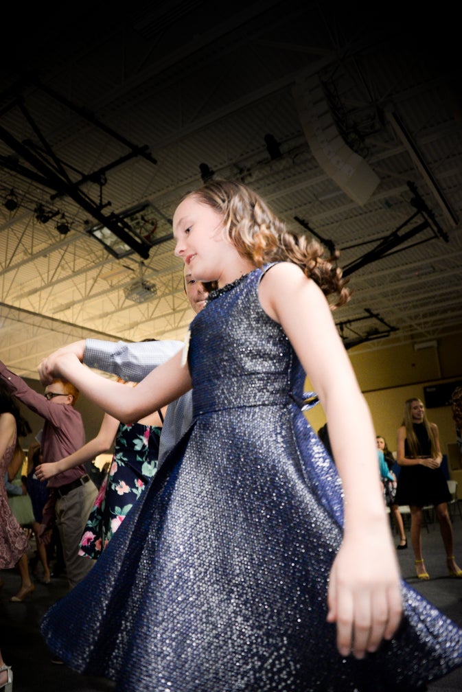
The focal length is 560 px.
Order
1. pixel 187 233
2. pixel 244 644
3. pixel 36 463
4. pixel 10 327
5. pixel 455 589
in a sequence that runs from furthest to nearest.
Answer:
pixel 10 327 → pixel 36 463 → pixel 455 589 → pixel 187 233 → pixel 244 644

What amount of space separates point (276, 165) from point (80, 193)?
3.26 metres

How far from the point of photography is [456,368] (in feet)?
56.4

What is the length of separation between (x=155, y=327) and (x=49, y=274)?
3738 mm

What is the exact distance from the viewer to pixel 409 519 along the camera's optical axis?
10.5 meters

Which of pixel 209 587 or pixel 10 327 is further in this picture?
pixel 10 327

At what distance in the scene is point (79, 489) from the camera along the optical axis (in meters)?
3.28

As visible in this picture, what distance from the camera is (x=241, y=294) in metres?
0.87

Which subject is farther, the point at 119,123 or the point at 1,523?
the point at 119,123

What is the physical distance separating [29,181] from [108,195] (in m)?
1.35

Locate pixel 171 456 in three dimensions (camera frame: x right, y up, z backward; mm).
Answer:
(-90, -165, -838)

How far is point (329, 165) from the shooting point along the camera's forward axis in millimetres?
7078

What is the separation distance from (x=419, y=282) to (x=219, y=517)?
45.4 ft

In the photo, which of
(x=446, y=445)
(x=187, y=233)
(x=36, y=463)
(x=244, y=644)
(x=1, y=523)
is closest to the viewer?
(x=244, y=644)

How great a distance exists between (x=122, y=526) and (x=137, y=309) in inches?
581

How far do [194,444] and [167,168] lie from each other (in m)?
9.04

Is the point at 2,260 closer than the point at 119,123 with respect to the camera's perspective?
No

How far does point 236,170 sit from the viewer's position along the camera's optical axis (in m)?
9.22

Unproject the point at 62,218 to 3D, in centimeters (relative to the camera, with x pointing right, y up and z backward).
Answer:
(-310, 235, -1029)

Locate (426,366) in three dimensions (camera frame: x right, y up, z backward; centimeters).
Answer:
(617, -64, -1762)

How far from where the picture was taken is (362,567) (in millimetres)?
569

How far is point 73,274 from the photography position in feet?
41.3

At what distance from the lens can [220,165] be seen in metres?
9.16
